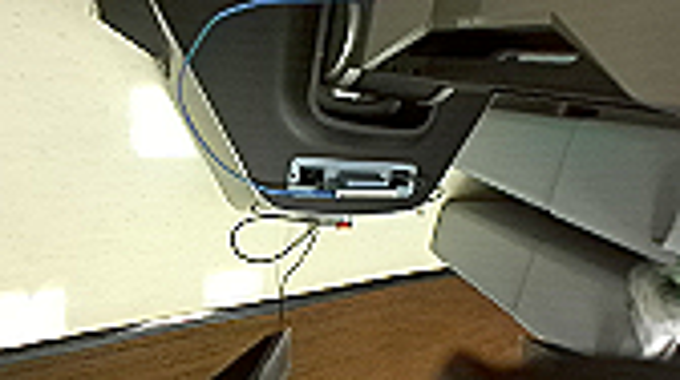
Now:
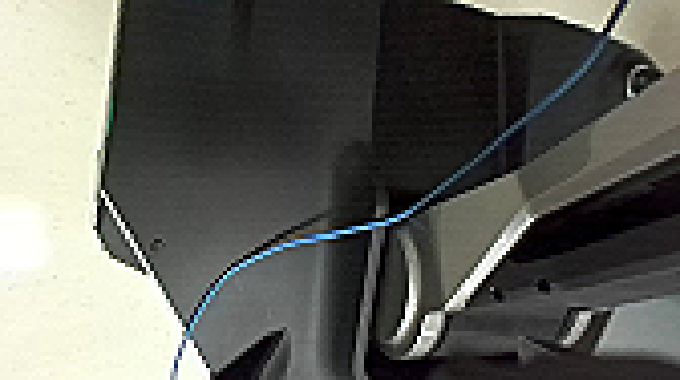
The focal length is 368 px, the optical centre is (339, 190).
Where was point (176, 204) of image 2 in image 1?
out of view
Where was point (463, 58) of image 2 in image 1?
out of view
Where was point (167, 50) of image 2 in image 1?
out of view
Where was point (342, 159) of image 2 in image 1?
out of view
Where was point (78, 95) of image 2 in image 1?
out of view
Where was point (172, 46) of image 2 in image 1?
out of view
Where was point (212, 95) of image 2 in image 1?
out of view
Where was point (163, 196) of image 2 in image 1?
out of view
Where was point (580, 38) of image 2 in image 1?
out of view
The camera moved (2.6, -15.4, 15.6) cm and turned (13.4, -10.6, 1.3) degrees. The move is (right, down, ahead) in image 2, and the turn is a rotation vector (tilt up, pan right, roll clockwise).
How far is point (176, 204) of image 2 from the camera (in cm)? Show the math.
Same point in image 1: out of view, so can't triangulate
Depth by eye ≈ 32.1 cm
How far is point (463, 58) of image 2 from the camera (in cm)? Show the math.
Same point in image 1: out of view, so can't triangulate
Depth by eye ≈ 45.0 cm
